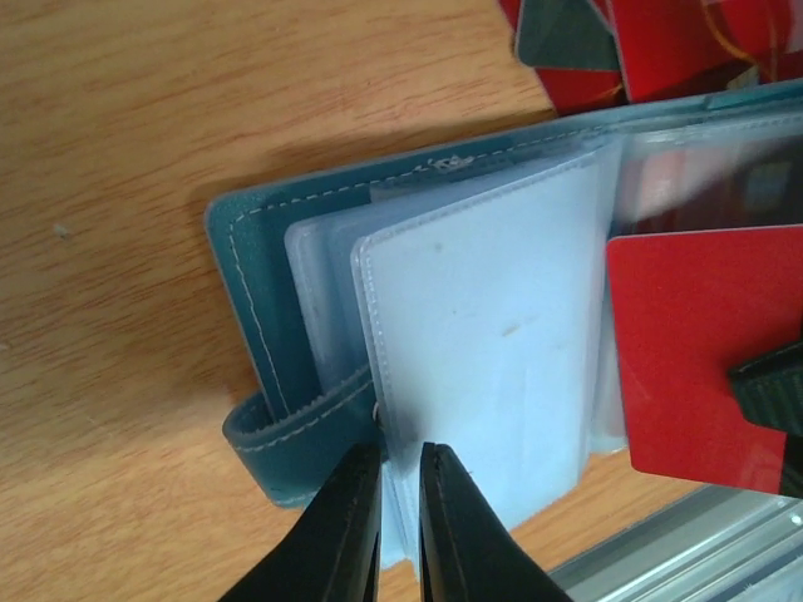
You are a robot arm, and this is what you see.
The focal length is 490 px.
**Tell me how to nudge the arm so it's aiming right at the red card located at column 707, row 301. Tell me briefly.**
66 millimetres to the right and 25 millimetres up, roughly.

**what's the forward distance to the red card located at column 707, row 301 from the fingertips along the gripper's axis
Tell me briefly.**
That'd be 24 millimetres.

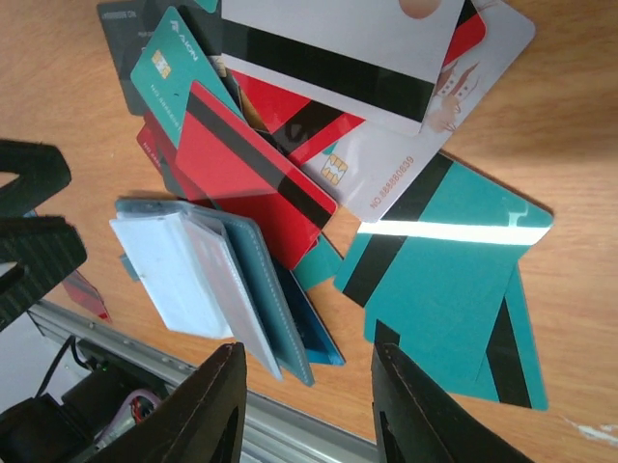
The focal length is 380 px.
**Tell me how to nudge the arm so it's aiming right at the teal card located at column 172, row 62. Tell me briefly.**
61 millimetres to the left and 66 millimetres up, roughly.

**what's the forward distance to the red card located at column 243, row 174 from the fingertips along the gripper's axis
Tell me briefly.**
That'd be 98 millimetres.

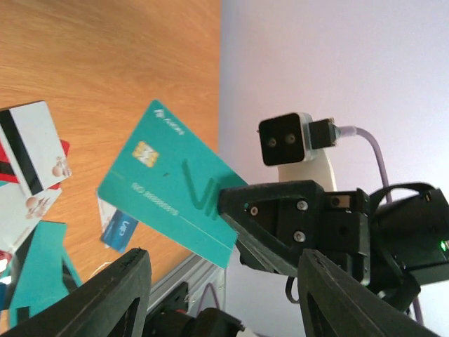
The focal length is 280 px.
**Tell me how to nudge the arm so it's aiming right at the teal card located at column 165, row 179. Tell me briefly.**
28 millimetres to the left and 11 millimetres up, roughly.

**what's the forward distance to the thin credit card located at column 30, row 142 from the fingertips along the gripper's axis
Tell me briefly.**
That'd be 179 millimetres.

